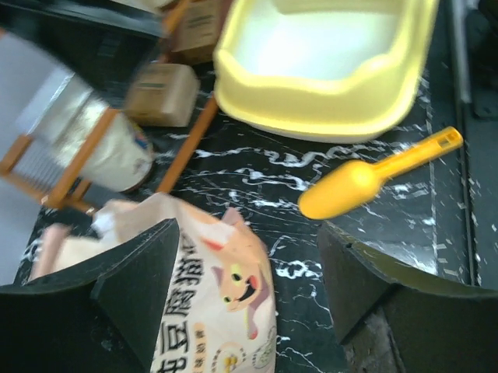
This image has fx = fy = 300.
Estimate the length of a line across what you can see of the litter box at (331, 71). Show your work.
Physical span ≈ 26.6 cm
Opposite edges: (216, 71), (422, 71)
Span in pixels = 422 - 216 = 206 px
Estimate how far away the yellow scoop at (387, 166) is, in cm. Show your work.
Physical span ≈ 23.5 cm
Opposite edges: (300, 210), (457, 132)
Span in pixels = √((457 - 300)² + (210 - 132)²) = 175 px
Distance from the camera = focal length × physical span / span in pixels = 300 × 23.5 / 175 = 40.3 cm
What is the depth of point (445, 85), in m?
0.458
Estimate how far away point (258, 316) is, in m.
0.324
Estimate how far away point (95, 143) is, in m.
0.406
